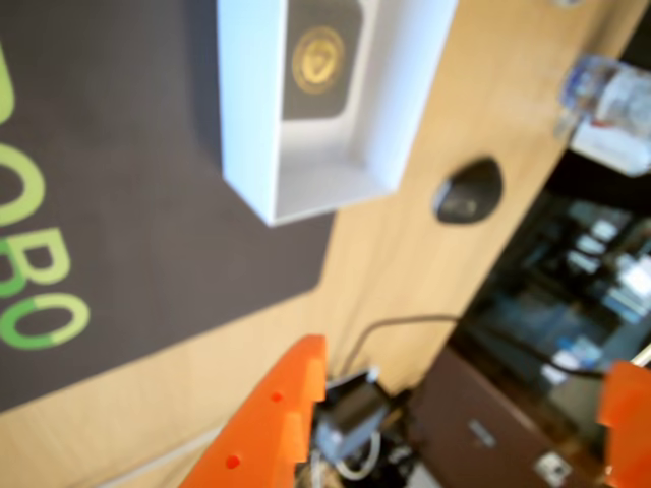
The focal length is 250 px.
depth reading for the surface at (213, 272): 248 mm
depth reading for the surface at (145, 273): 218 mm
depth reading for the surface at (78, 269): 191 mm
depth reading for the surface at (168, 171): 188 mm
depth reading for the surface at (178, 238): 216 mm
